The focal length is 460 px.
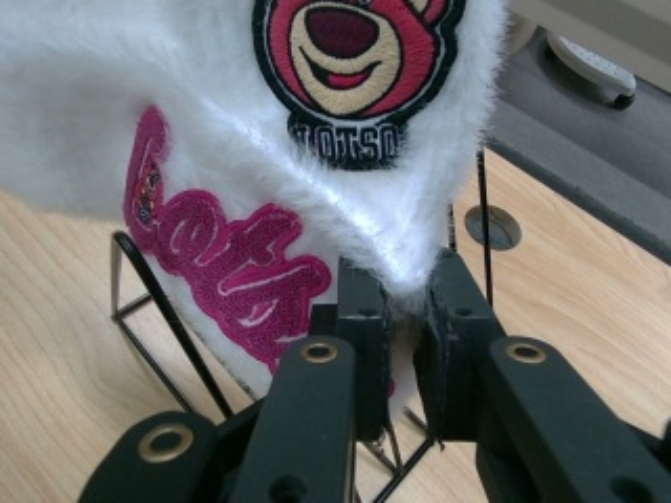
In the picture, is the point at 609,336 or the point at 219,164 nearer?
the point at 219,164

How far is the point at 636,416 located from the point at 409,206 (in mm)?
297

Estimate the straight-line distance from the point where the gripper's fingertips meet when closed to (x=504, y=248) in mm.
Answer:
283

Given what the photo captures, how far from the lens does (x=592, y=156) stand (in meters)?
1.401

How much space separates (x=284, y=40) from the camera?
9.2 centimetres

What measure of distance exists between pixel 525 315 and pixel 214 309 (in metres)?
0.281

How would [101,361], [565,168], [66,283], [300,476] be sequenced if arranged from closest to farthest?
[300,476] < [101,361] < [66,283] < [565,168]

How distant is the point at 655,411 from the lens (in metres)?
0.297

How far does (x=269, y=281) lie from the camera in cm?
10.5

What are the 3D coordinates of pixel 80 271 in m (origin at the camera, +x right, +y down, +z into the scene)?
(-0.170, 0.013, 0.312)

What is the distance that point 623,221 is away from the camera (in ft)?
4.085

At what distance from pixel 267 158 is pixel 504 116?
155.3cm

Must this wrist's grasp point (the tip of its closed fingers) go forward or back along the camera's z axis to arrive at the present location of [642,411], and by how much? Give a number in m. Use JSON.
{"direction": "forward", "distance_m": 0.184}

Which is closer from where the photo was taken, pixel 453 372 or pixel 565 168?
pixel 453 372

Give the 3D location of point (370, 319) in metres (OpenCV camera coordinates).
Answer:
(0.006, 0.012, 0.077)

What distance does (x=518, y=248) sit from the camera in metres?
0.368

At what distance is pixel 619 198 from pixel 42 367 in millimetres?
1461

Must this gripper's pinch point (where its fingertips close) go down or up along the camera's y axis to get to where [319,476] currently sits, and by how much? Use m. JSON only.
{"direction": "down", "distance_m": 0.017}

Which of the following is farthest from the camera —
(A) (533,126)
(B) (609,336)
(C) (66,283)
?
(A) (533,126)

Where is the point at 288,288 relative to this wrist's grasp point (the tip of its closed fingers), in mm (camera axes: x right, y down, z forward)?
(-25, 2, -8)

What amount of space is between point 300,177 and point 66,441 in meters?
0.237

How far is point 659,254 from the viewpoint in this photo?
1187 mm

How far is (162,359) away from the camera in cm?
28.2

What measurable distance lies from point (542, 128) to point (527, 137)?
80 mm

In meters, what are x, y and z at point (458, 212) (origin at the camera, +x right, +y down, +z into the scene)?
(0.104, -0.033, 0.383)

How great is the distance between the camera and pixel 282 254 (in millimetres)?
103

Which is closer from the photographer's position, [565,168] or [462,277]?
[462,277]
